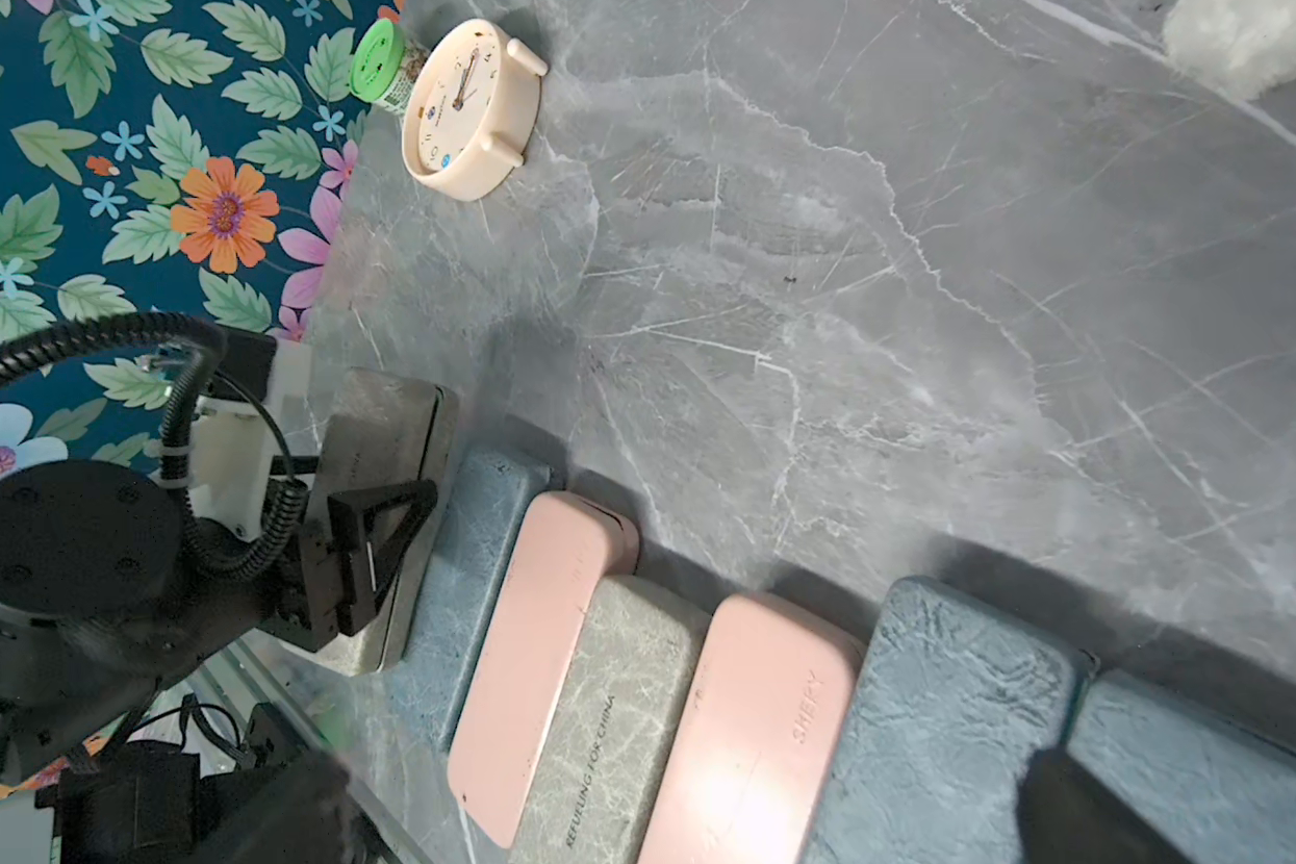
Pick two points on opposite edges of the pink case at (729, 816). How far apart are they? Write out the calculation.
Real size ≈ 6.4 cm
Endpoints: (657, 796), (804, 838)
Apparent size = √((804 - 657)² + (838 - 796)²) = 153 px
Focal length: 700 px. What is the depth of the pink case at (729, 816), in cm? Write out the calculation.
Depth = focal length · real size / apparent size = 700 · 6.4 / 153 = 29.3 cm
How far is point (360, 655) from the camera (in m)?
0.39
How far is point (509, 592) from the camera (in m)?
0.39
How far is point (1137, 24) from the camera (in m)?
0.28
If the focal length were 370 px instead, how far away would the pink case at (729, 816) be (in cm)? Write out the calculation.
Depth = focal length · real size / apparent size = 370 · 6.4 / 153 = 15.5 cm
